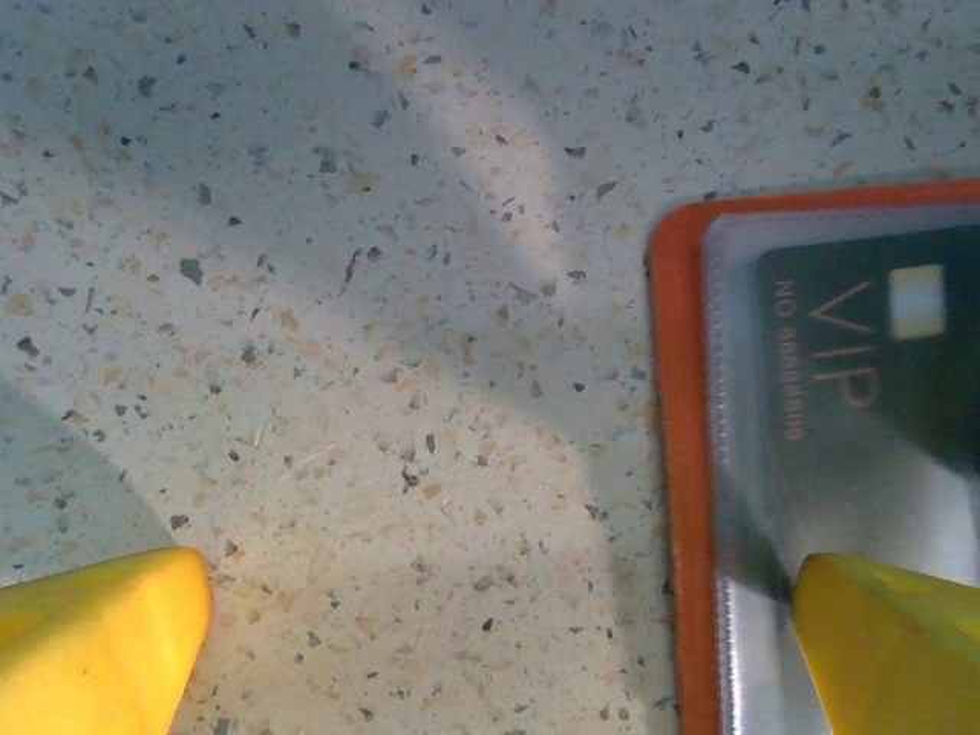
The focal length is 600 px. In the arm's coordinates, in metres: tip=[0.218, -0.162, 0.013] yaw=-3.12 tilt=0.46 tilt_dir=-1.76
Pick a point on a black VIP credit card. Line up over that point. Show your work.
Black VIP credit card: pixel (868, 325)
Where the gripper would land: (495, 573)
Gap right in the image ≈ 0.061 m
Gap up in the image ≈ 0.042 m
Image right, in the arm's axes = (cos(yaw), sin(yaw)) = (cos(-3.12), sin(-3.12)) = (-1.000, -0.022)
Image up, in the arm's axes = (-sin(yaw), cos(yaw)) = (0.022, -1.000)
Move = gap right × image right + gap up × image up = 0.061 × (-1.000, -0.022) + 0.042 × (0.022, -1.000) = (-0.060, -0.043) m
Target = tip + move = (0.218, -0.162) + (-0.060, -0.043) = (0.158, -0.205) m
Distance to move = √((-0.060)² + (-0.043)²) = 0.074 m
Lined up to begin with (within 0.02 m)? 0.074 ≥ 0.02, so no
